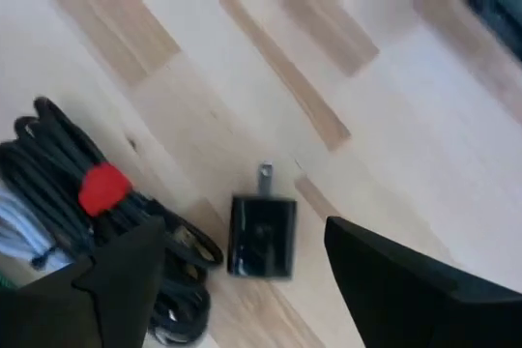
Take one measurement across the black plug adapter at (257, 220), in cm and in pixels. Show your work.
True span ≈ 3.1 cm
Endpoints: (230, 218), (296, 223)
Apparent span = √((296 - 230)² + (223 - 218)²) = 66 px
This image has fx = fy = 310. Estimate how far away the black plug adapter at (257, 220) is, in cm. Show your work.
Distance from the camera = focal length × true span / apparent span = 310 × 3.1 / 66 = 14.6 cm
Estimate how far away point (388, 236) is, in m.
0.175
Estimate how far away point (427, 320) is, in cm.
6.1
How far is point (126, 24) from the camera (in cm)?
18.2
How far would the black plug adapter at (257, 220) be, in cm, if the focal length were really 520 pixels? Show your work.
Distance from the camera = focal length × true span / apparent span = 520 × 3.1 / 66 = 24.4 cm
